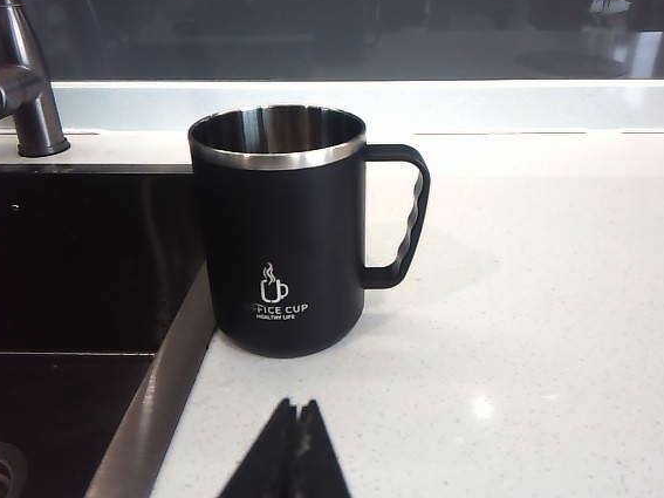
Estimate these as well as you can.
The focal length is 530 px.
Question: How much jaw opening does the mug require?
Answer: About 0.108 metres across.

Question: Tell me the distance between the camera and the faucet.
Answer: It's 0.503 metres away.

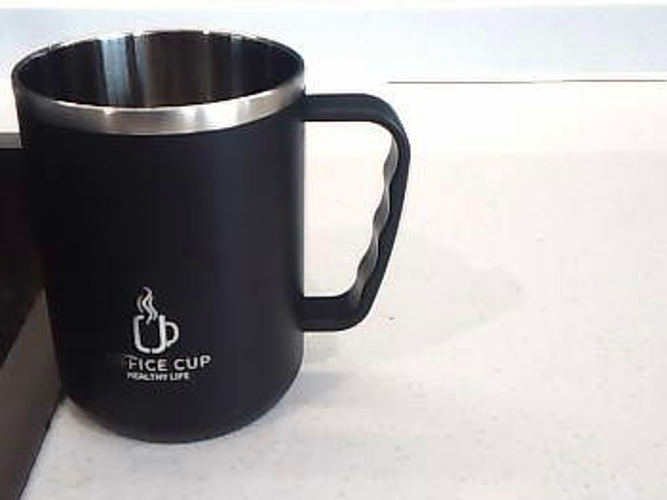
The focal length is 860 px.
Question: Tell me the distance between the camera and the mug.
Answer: It's 0.230 metres away.

